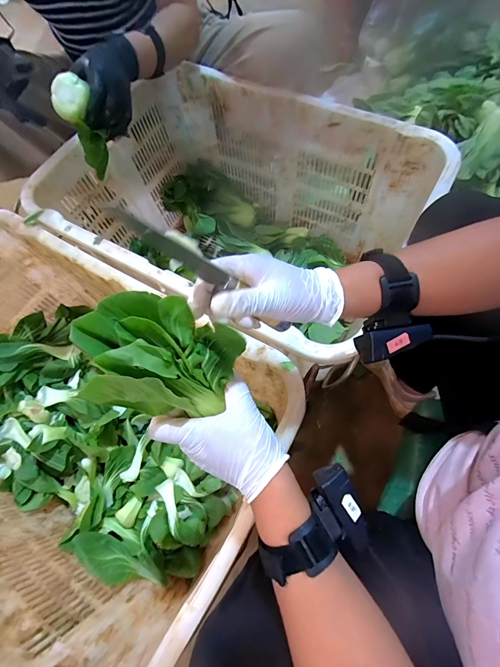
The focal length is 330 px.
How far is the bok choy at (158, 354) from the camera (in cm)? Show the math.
Opposite edges: (70, 340), (245, 340)
Real size ≈ 15.5 cm
Size in pixels = 245 − 70 = 175 px
Distance from the camera = focal length × real size ÷ size in pixels = 330 × 15.5 ÷ 175 = 29.2 cm
